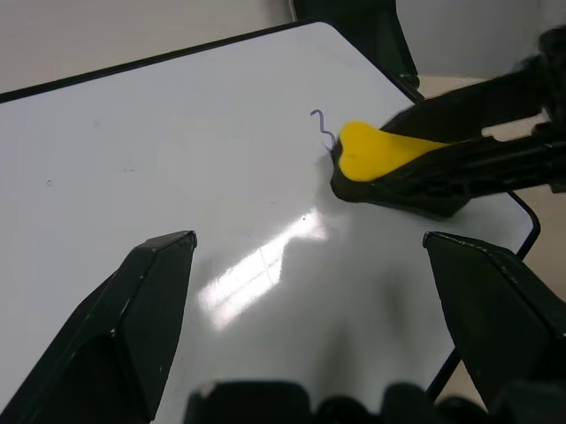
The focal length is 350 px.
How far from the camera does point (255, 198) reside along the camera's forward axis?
15.4cm

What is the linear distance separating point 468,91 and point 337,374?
0.433ft

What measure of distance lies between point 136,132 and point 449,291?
0.440 feet

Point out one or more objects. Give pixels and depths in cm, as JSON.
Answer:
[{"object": "drawings", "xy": [321, 127], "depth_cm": 19.0}, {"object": "eraser", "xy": [379, 150], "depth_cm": 16.0}]

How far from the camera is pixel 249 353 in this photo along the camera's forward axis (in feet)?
0.396

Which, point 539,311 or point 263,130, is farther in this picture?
point 263,130

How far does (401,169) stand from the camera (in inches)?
5.99

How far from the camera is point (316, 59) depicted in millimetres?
222

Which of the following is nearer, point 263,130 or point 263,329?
point 263,329

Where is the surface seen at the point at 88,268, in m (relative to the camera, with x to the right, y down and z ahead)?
(-0.065, 0.017, 0.117)

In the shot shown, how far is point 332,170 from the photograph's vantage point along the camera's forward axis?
0.177 meters

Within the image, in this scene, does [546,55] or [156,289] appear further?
[546,55]

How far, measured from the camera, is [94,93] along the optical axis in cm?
15.3

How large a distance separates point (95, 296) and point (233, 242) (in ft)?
0.245

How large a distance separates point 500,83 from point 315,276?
117mm

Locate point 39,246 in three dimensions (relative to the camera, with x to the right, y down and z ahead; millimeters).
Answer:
(-81, 10, 115)

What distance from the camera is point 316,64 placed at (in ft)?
0.722

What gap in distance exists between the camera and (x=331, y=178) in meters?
0.171
